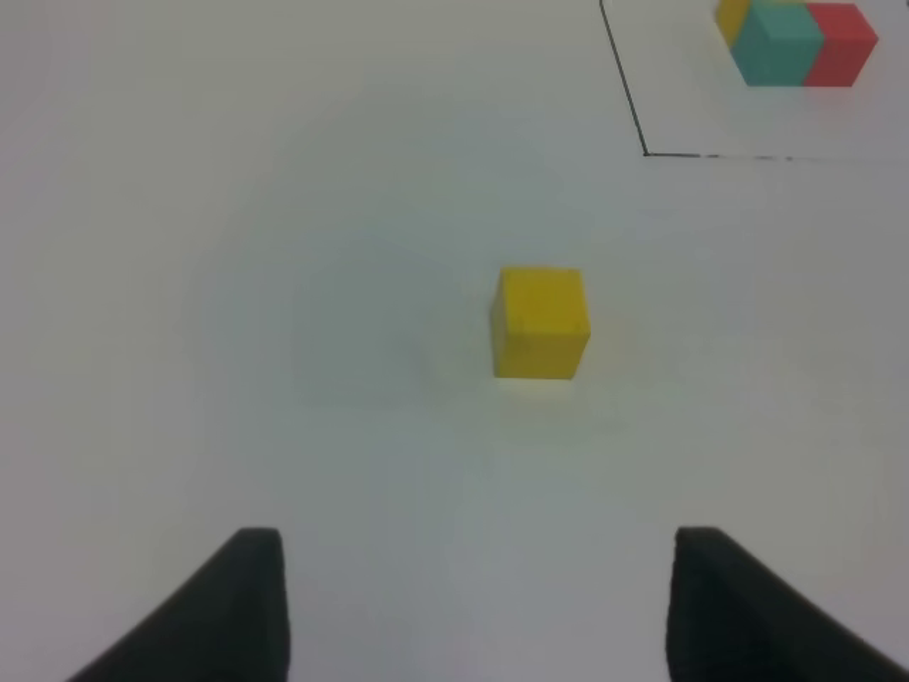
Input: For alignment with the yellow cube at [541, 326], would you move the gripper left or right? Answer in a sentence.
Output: Horizontally, the yellow cube at [541, 326] is offset from the gripper to the right.
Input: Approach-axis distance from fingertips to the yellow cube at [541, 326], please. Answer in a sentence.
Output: Only counting the approach direction, the yellow cube at [541, 326] is forward of the fingertip plane by 260 mm.
